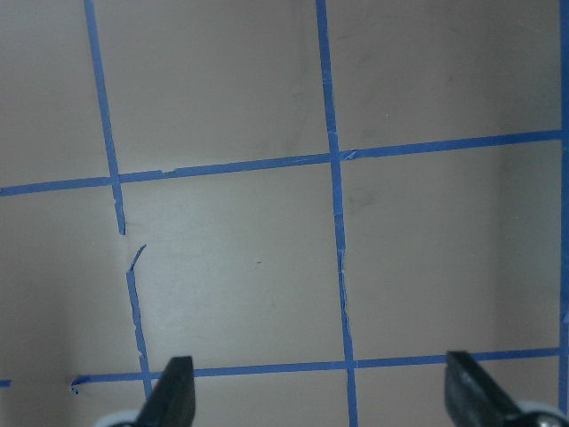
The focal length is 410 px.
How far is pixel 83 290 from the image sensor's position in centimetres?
48.9

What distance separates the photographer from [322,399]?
1.617 feet

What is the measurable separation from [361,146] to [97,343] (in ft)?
1.28

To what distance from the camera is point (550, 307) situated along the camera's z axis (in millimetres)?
455

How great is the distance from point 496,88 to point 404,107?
94 millimetres

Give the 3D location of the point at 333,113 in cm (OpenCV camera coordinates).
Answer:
(5.0, -10.6, 43.6)

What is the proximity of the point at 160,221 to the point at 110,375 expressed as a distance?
208 mm

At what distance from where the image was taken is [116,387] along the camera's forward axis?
508 mm

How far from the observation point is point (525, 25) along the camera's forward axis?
409 millimetres

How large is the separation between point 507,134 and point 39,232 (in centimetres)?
53.0

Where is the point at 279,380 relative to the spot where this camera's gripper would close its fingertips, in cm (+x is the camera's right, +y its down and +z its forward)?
(-2.0, 14.1, 33.2)

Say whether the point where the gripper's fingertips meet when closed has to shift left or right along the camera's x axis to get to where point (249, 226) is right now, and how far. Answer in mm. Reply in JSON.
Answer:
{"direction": "left", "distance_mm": 53}

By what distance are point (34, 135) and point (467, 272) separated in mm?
505

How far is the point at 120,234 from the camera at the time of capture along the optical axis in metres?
0.47

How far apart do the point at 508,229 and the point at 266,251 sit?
0.26 m

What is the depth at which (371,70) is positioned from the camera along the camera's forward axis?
42.7 centimetres

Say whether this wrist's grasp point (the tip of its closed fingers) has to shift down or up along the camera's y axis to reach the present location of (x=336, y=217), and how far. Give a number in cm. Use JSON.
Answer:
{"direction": "up", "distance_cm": 5.3}

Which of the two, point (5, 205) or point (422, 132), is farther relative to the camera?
point (5, 205)

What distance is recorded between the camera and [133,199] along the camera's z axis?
466mm

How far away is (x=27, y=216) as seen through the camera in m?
0.48

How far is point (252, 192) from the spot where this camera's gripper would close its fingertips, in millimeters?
311

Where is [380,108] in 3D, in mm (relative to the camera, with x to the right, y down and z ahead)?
(98, -109, 432)

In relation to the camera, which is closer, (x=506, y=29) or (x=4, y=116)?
(x=506, y=29)

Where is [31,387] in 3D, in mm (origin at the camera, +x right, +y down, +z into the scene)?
(-321, 219, 517)
